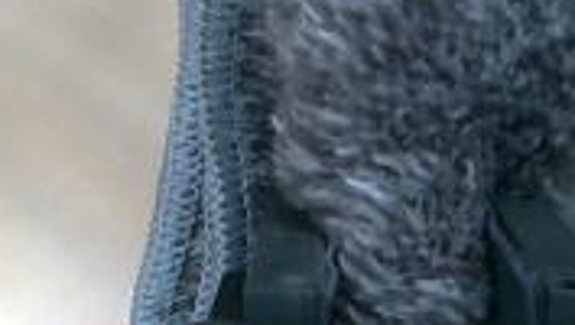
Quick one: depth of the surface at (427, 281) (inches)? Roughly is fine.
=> around 3 inches
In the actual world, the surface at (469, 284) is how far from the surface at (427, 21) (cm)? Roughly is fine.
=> around 3 centimetres
